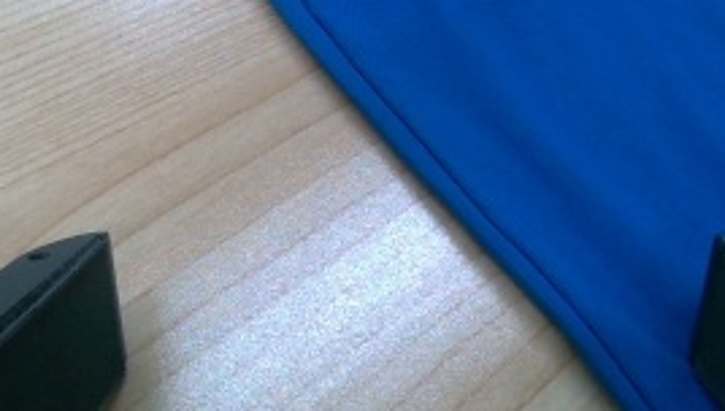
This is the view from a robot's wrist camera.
(1) how far away is the point at (599, 95) from the camera in this shot
Roughly is fine.
Solution: 0.12m
(2) The point at (555, 374) is how far from the camera? Roughly is fine.
Solution: 0.10m
(3) How far does the camera sit from the point at (315, 269)? Roughly is fine.
Solution: 0.10m
(4) Identify whichever of the point at (225, 123) and the point at (596, 369) lies farther from the camera.
Solution: the point at (225, 123)
(5) I need to know if the point at (234, 212) is closer than 0.2m to the camera. (yes/no)
Solution: yes
(6) Tell me how far into the scene the point at (526, 206) sits, measured from the camera. Roughly is fine.
Solution: 0.11m
